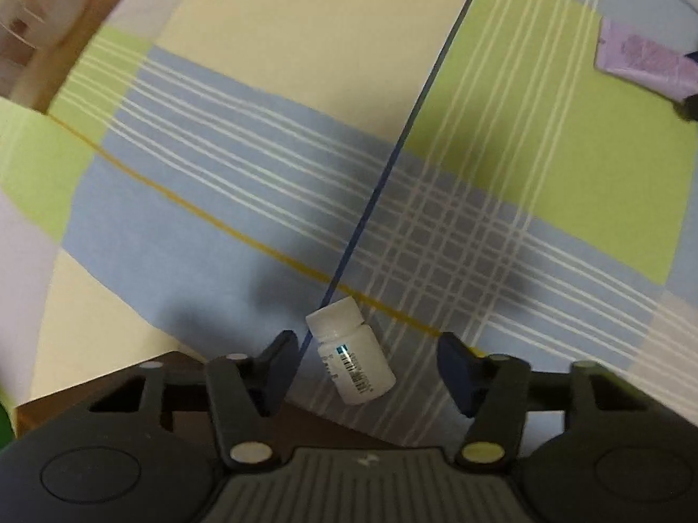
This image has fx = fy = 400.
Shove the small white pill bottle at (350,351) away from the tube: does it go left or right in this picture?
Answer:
left
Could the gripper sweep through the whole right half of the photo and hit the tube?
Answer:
yes
